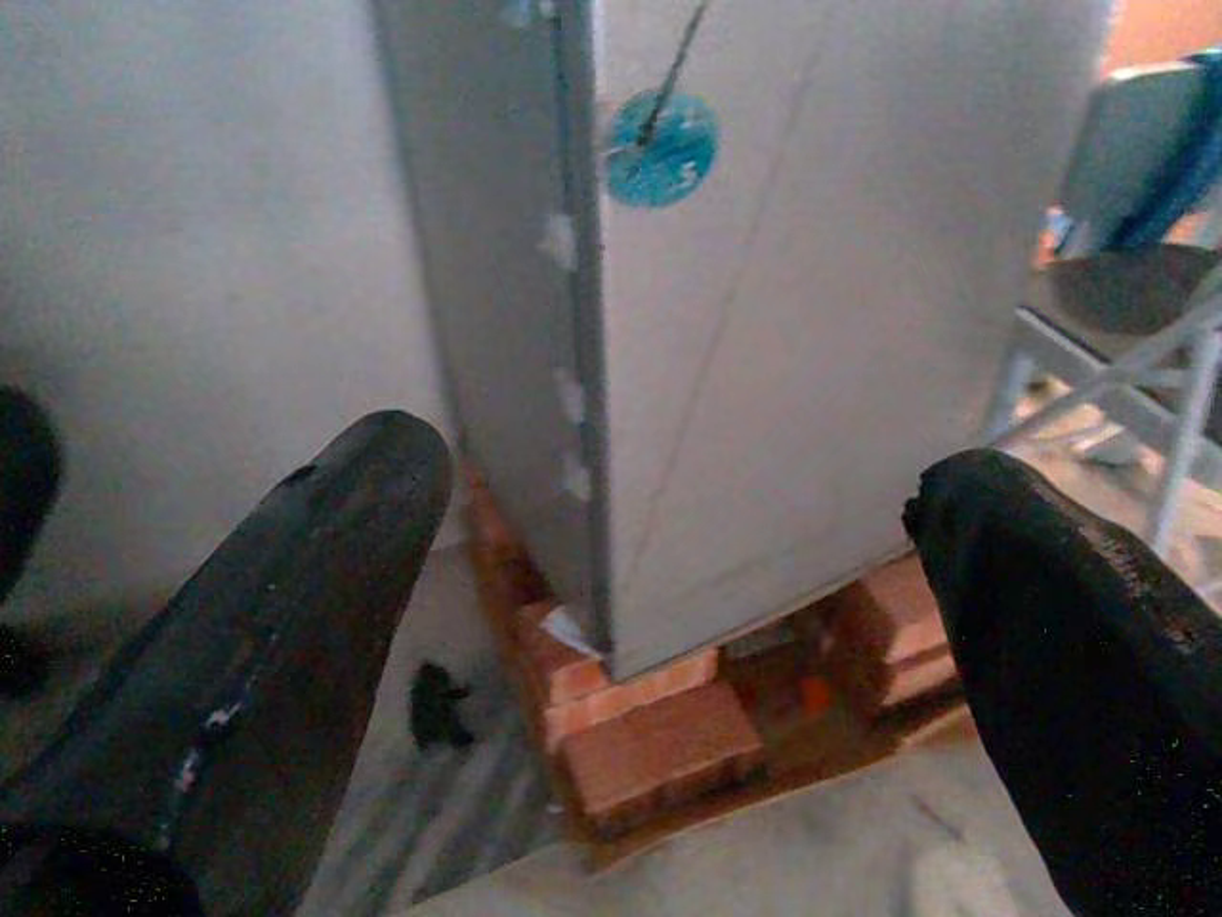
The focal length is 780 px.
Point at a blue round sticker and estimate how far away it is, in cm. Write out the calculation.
Pixel: (659, 161)
Endpoints: (655, 207), (666, 101)
Size in pixels = sqrt((666 - 655)**2 + (207 - 101)**2) = 107 px
Real size ~ 5.9 cm
Depth = focal length * real size / size in pixels = 780 * 5.9 / 107 = 43.0 cm
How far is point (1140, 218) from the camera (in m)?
0.984
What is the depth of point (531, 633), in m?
0.838
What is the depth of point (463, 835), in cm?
86.1
